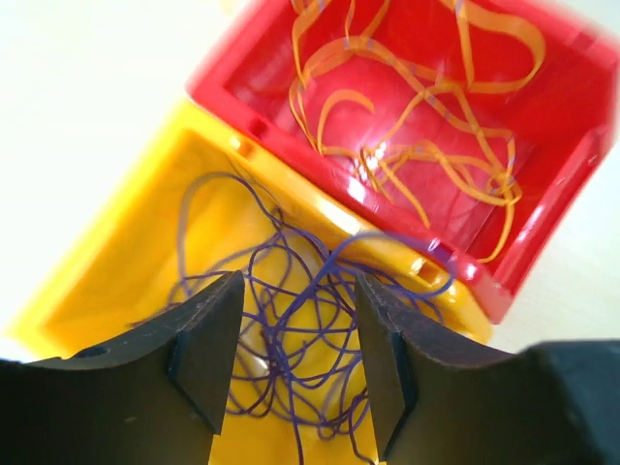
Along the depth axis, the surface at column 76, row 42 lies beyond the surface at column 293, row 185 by 8.6 centimetres.
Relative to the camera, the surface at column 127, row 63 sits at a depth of 24.0 centimetres.
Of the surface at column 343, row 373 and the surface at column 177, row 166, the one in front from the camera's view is the surface at column 177, row 166.
